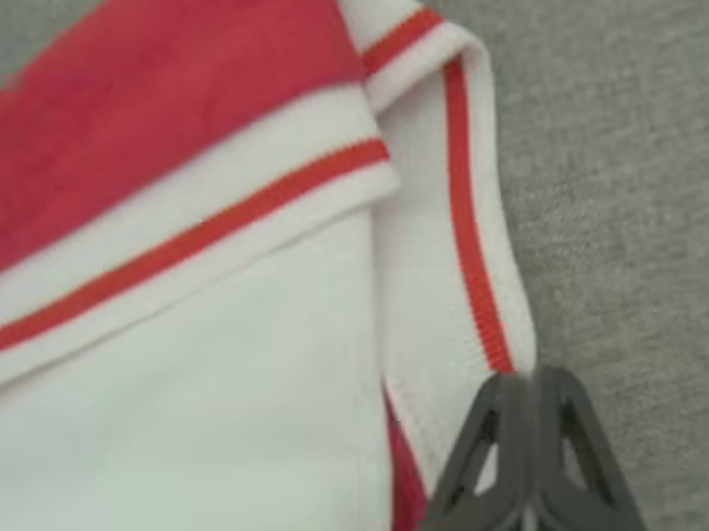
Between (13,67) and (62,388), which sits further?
(13,67)

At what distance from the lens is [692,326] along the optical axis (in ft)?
0.35

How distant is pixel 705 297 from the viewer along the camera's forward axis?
10.6 cm

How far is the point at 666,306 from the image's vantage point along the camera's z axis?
108 millimetres

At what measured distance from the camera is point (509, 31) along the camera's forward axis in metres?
0.13

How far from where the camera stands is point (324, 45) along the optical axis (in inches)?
4.97

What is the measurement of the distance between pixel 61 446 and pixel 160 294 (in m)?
0.03

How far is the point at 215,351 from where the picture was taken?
0.410 feet

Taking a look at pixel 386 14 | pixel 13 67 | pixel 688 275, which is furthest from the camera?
pixel 13 67

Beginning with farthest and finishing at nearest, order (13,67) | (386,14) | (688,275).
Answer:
1. (13,67)
2. (386,14)
3. (688,275)

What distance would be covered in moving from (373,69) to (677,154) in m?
0.05

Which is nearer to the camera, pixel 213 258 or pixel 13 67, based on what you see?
pixel 213 258

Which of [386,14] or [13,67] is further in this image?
[13,67]

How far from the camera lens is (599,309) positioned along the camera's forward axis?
0.11 m

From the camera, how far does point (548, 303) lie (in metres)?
0.11

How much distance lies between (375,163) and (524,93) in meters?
0.03

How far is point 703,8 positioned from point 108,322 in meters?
0.11

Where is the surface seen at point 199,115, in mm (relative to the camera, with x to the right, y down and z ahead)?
(-24, -24, 133)

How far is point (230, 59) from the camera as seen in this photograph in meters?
0.13

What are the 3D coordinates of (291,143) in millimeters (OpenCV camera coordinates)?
(-9, -19, 125)

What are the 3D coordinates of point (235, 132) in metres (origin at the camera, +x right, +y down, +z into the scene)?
(-0.018, -0.021, 0.129)

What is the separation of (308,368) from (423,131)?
0.136ft
